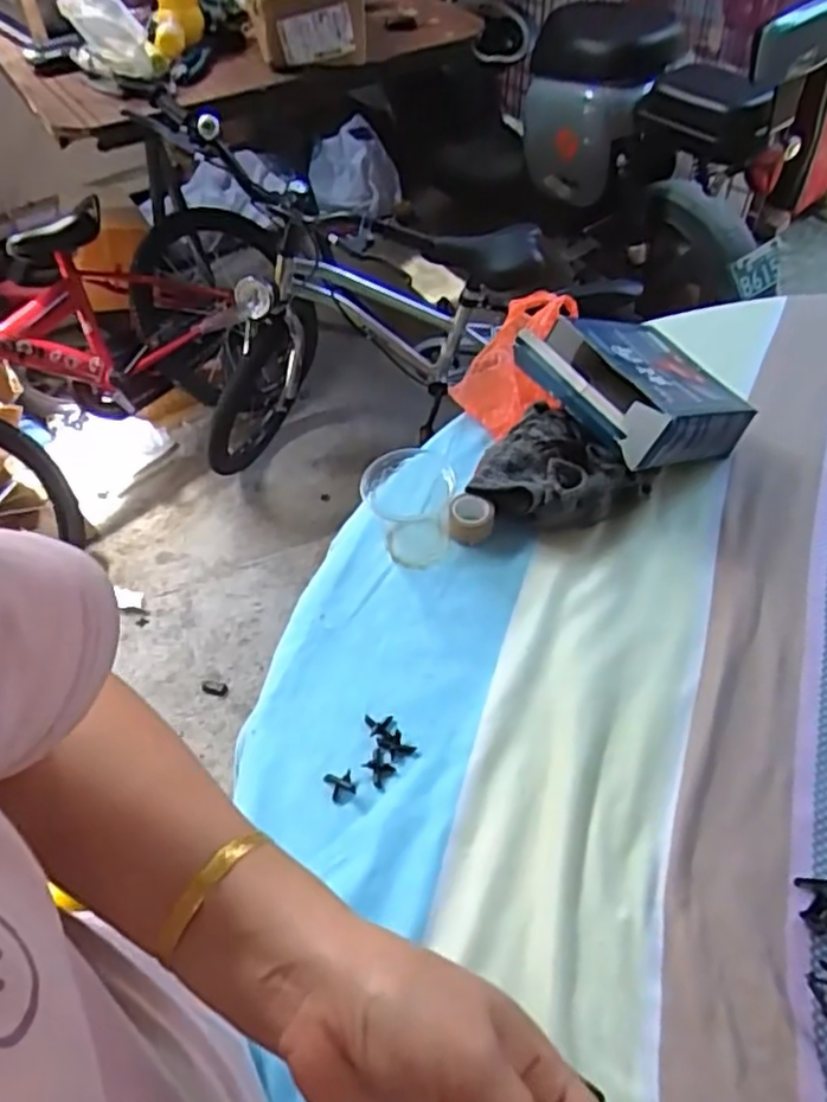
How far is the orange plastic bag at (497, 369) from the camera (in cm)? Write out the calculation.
Endpoints: (573, 298), (482, 427)
Actual span ≈ 14.9 cm
Span in the image = √((573 − 482)² + (427 − 298)²) = 158 px
Focal length ≈ 780 px
Distance = focal length × actual span ÷ span in the image = 780 × 14.9 ÷ 158 = 73.6 cm
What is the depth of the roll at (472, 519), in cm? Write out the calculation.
Endpoints: (469, 493), (469, 546)
Actual span ≈ 4.3 cm
Span in the image = 546 − 493 = 53 px
Distance = focal length × actual span ÷ span in the image = 780 × 4.3 ÷ 53 = 63.3 cm
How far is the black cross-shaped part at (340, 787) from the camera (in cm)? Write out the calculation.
Endpoints: (330, 773), (343, 803)
Actual span ≈ 2.2 cm
Span in the image = √((343 − 330)² + (803 − 773)²) = 33 px
Distance = focal length × actual span ÷ span in the image = 780 × 2.2 ÷ 33 = 52.0 cm
